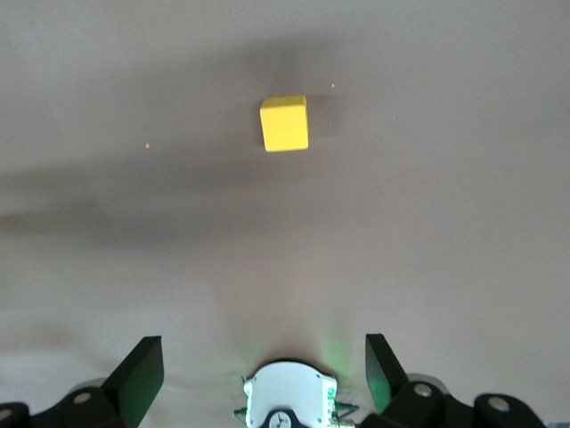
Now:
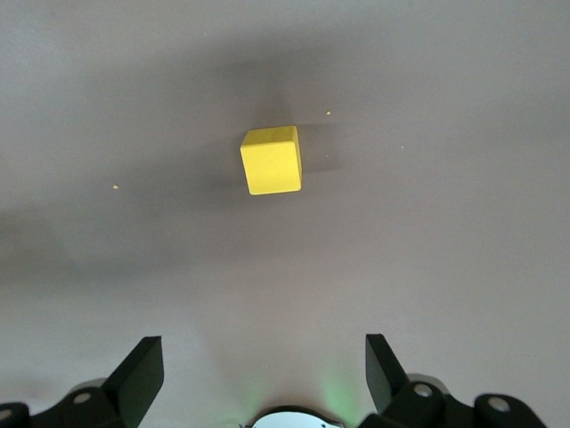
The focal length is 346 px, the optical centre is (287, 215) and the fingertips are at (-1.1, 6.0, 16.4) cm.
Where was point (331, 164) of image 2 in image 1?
[334, 129]
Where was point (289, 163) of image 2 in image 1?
[300, 124]
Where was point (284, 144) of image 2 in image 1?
[296, 106]
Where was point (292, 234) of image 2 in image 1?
[299, 191]
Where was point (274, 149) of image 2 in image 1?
[287, 111]
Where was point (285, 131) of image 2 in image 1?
[296, 98]
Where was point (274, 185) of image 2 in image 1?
[286, 143]
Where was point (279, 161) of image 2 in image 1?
[291, 121]
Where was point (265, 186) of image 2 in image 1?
[279, 143]
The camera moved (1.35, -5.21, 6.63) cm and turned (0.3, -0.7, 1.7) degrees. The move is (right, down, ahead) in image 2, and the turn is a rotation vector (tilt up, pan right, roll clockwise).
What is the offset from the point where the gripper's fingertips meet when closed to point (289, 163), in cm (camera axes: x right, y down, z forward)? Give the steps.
Same point in image 1: (300, 124)
Lens distortion: small
Corrected for the turn = (300, 124) rotated by (-0.3, 0.7, -1.7) degrees = (302, 125)
Disparity in y = 125 - 163 = -38 px
Pixels from centre = 125 - 215 = -90 px
Depth = (focal length * move down - pixels from centre * move ahead) / disparity = (346 * (-5.21) - (-90) * 6.63) / (-38) = (-1802.66 - (-596.7)) / (-38) = -1205.96 / (-38) = 31.7 cm
Right of the camera = (x - centre x) * depth / focal length = (289 - 287) * 31.7 / 346 = 0.2 cm
Down from the camera = (y - centre y) * depth / focal length = (163 - 215) * 31.7 / 346 = -4.8 cm
From the fingertips = (right, down, depth) - fingertips = (0.2, -4.8, 31.7) - (-1.1, 6.0, 16.4) = (1.3, -10.8, 15.3) cm
Between the fingers? no
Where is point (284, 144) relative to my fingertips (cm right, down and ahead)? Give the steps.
Same point in image 1: (296, 106)
Lens distortion: small
Corrected for the turn = (296, 106) rotated by (-0.3, 0.7, -1.7) degrees = (297, 108)
Disparity in y = 108 - 144 = -36 px
Pixels from centre = 108 - 215 = -107 px
Depth = (focal length * move down - pixels from centre * move ahead) / disparity = (346 * (-5.21) - (-107) * 6.63) / (-36) = (-1802.66 - (-709.41)) / (-36) = -1093.25 / (-36) = 30.4 cm
Right of the camera = (x - centre x) * depth / focal length = (284 - 287) * 30.4 / 346 = -0.3 cm
Down from the camera = (y - centre y) * depth / focal length = (144 - 215) * 30.4 / 346 = -6.2 cm
From the fingertips = (right, down, depth) - fingertips = (-0.3, -6.2, 30.4) - (-1.1, 6.0, 16.4) = (0.8, -12.2, 14.0) cm
Between the fingers? no
